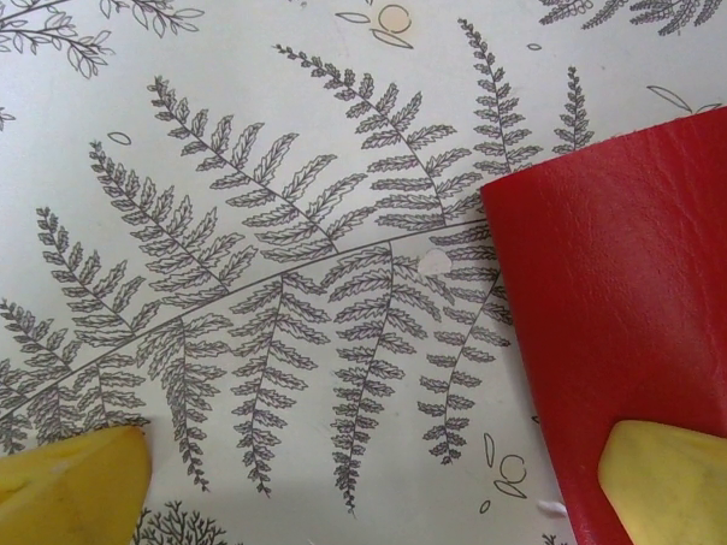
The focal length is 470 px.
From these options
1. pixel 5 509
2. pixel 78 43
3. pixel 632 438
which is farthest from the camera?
pixel 78 43

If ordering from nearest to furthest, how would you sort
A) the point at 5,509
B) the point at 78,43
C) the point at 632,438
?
the point at 5,509 → the point at 632,438 → the point at 78,43

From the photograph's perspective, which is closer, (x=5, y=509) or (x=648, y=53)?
(x=5, y=509)

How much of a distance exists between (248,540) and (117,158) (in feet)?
0.28

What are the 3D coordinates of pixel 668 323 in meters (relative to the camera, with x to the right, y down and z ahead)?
(0.059, 0.010, 0.089)

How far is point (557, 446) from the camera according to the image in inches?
3.78

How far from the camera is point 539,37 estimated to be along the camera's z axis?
110mm

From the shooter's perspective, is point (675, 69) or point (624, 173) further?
point (675, 69)

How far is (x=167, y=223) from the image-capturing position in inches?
4.03

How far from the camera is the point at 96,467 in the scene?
0.08m

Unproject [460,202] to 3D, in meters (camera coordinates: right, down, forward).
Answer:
(0.022, -0.016, 0.105)

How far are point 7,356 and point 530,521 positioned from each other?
0.12 meters

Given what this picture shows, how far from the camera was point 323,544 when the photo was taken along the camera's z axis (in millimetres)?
96

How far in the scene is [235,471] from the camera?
9.7 cm

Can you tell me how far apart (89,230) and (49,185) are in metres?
0.01

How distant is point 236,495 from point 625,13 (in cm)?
14.2

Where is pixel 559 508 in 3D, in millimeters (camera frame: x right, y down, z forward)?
(42, 50, 98)

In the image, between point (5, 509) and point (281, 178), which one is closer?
point (5, 509)

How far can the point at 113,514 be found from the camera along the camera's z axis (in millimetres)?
82

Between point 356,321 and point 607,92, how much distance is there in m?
0.08

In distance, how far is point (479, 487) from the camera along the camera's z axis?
98mm

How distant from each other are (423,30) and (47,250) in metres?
0.10

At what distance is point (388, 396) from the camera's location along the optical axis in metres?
0.10
